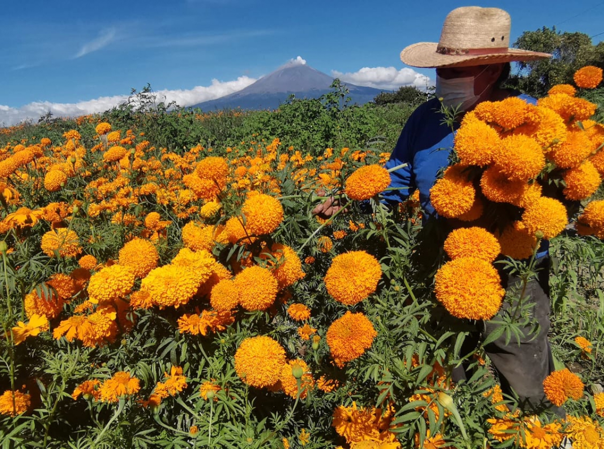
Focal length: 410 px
- the yellow marigold flower at pixel [469, 288] width across: 3.8 in
- the straw hat max extent: 14.0 in
- the hat brim real-world length: 14.3 in
